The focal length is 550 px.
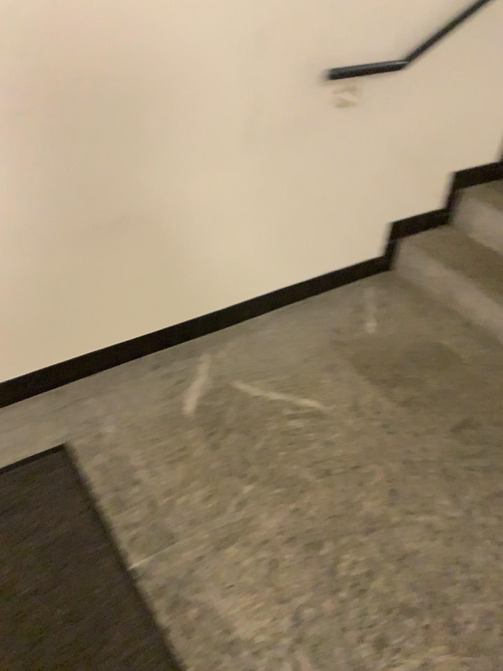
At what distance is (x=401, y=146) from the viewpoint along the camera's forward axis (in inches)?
81.1

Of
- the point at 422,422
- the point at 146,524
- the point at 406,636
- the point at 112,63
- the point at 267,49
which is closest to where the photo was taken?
the point at 406,636

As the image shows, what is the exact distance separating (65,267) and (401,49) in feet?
4.13

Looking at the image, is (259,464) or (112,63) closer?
(112,63)

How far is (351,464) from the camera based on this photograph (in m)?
1.64

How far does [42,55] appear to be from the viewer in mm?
1262

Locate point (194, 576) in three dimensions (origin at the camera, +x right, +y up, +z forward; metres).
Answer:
(-0.14, -0.61, 1.35)

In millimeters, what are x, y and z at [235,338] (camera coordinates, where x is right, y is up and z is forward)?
(-55, -37, 2062)

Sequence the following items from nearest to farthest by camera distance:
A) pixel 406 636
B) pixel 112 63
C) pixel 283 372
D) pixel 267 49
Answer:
pixel 406 636, pixel 112 63, pixel 267 49, pixel 283 372

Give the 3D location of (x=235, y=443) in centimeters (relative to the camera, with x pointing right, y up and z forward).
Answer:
(-4, -35, 168)

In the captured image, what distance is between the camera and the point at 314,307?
2.24m

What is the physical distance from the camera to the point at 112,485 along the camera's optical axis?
153 centimetres

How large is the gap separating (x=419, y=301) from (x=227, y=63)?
4.16 ft

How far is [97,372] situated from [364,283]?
1182 millimetres

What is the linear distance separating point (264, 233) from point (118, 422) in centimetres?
81

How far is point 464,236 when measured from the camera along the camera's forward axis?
2412 mm

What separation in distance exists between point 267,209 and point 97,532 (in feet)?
3.73

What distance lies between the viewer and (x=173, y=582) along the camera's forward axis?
52.4 inches

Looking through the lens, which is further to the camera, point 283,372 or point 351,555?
point 283,372

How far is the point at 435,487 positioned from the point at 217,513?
2.06 ft

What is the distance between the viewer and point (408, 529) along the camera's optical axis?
147 centimetres

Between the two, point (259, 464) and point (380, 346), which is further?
point (380, 346)

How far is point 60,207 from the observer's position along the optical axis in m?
1.49
